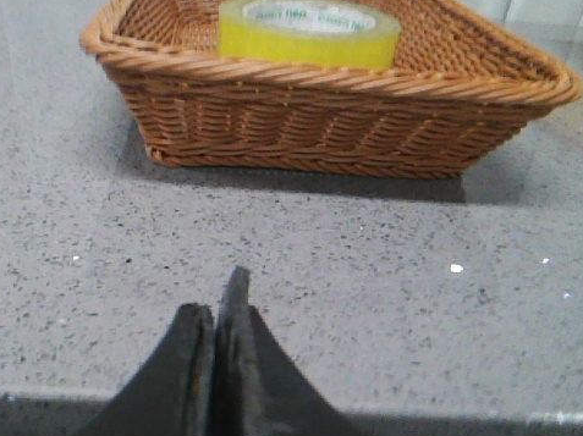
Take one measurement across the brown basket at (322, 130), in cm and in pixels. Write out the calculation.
Physical size ≈ 22.7 cm
Opposite edges: (93, 55), (580, 80)
Size in pixels = √((580 - 93)² + (80 - 55)²) = 488 px
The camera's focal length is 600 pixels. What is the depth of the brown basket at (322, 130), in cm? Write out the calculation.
Depth = focal length · physical size / size in pixels = 600 · 22.7 / 488 = 27.9 cm
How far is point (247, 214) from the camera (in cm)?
28.1
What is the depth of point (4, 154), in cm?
31.5
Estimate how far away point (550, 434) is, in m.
0.190
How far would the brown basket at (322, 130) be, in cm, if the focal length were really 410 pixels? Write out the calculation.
Depth = focal length · physical size / size in pixels = 410 · 22.7 / 488 = 19.1 cm
